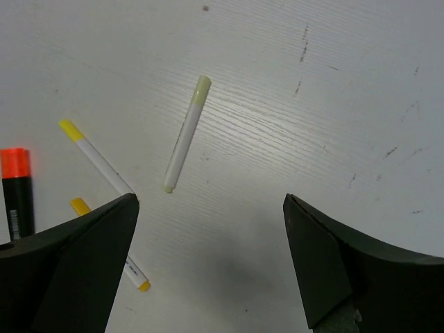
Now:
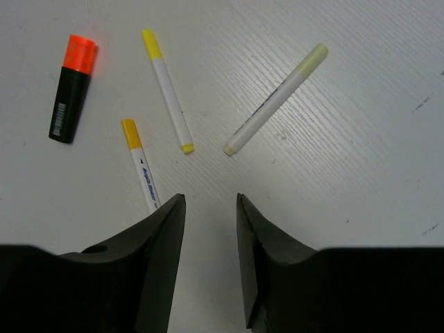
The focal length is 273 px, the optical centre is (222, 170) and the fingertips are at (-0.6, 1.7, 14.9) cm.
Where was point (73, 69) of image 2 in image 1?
[13, 177]
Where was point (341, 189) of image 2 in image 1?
[270, 180]
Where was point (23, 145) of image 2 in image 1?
out of view
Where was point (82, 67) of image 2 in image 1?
[19, 173]
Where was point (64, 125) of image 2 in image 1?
[21, 227]
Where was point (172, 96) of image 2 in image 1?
[104, 164]
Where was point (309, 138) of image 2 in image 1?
[226, 150]
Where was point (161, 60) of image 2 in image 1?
[84, 139]
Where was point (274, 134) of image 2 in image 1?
[198, 159]
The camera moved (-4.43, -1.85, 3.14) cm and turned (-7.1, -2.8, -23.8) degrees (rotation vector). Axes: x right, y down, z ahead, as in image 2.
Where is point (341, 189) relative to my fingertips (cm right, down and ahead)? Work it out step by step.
Match in image 1: (270, 180)
Lens distortion: small
With the camera's turn undone = (270, 180) rotated by (7.1, 2.8, 23.8) degrees = (282, 168)
Disparity in x = 282 - 341 = -59 px
Pixels from centre = 282 - 222 = 60 px
Depth = (focal length * move right - pixels from centre * move ahead) / disparity = (273 * (-4.43) - 60 * 3.14) / (-59) = (-1209.39 - 188.4) / (-59) = -1397.79 / (-59) = 23.7 cm
Right of the camera ≈ 10.5 cm
Down from the camera ≈ 1.7 cm
Offset = (right, down, depth) - fingertips = (10.5, 1.7, 23.7) - (-0.6, 1.7, 14.9) = (11.1, 0.0, 8.8) cm
Between the fingers? no
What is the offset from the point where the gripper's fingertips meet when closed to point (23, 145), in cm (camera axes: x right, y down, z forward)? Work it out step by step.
Match in image 1: out of view, so can't triangulate
Depth ≈ 29.4 cm
Right of the camera ≈ -21.7 cm
Down from the camera ≈ -2.8 cm
Offset = (right, down, depth) - fingertips = (-21.7, -2.8, 29.4) - (-0.6, 1.7, 14.9) = (-21.1, -4.5, 14.5) cm
Between the fingers? no
